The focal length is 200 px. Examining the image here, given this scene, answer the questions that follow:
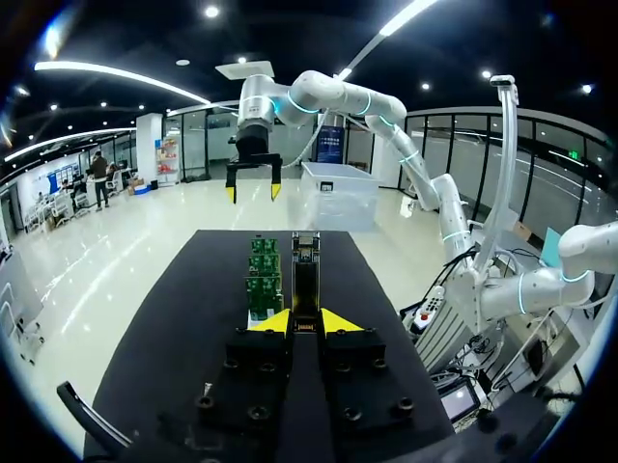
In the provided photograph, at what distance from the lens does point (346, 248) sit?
0.785 m

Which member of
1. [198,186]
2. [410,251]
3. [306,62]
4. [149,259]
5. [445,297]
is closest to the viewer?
[445,297]

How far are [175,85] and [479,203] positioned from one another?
20.811 ft

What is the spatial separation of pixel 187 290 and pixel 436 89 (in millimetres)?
4617

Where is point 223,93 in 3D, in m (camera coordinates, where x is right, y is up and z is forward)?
(-2.216, 3.590, 3.872)

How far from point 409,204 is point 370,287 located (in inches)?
170.80

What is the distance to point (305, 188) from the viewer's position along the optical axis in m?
2.953

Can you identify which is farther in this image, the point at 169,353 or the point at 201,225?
the point at 201,225

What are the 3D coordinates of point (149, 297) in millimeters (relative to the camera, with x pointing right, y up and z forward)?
(-456, -177, 418)

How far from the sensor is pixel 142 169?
4129 mm

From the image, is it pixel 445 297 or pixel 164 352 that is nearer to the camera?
pixel 164 352

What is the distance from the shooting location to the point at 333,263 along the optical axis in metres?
0.680

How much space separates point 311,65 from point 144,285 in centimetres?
413.4

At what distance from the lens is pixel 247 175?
5.342m

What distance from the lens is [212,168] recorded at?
16.879 feet

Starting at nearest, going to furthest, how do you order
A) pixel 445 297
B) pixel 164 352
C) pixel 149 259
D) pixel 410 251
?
pixel 164 352
pixel 445 297
pixel 149 259
pixel 410 251

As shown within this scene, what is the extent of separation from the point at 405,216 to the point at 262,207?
105.41 inches

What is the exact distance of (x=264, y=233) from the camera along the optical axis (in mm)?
843

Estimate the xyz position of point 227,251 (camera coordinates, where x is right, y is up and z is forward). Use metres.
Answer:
(-0.305, -0.060, 0.697)

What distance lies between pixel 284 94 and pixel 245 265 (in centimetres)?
53.0

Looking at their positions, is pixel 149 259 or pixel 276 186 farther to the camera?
pixel 149 259

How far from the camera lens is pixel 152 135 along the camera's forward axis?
401.6cm

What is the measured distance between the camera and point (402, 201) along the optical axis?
4.724 meters
